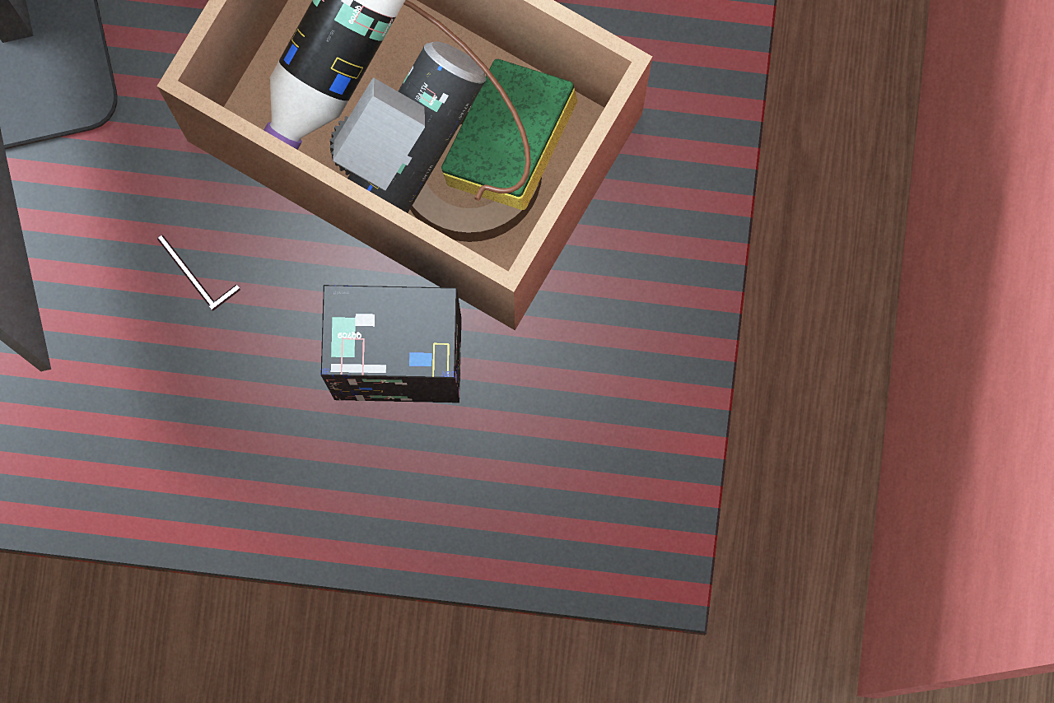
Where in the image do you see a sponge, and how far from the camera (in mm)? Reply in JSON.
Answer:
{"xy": [499, 135], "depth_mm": 2529}

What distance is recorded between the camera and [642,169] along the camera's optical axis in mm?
2623

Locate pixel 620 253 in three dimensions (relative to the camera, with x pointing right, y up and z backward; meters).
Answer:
(0.074, 0.077, -2.615)

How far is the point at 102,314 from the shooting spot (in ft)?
8.560

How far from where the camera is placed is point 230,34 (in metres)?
2.499

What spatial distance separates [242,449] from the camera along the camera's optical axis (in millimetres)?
2596

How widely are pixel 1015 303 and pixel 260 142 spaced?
598 mm

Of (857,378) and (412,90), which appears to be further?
(857,378)

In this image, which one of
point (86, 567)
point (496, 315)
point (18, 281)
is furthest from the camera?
point (86, 567)

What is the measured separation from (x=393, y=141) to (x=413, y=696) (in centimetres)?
112.8

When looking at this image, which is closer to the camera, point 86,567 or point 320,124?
point 320,124

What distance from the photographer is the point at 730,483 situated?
11.377 ft

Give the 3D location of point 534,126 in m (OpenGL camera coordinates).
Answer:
(0.006, 0.172, -2.528)

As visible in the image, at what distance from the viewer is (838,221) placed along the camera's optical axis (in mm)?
3501

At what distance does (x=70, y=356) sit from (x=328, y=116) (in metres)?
0.295

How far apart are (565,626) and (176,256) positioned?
968 mm

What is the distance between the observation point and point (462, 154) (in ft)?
8.288

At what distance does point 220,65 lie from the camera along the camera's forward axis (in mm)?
2523
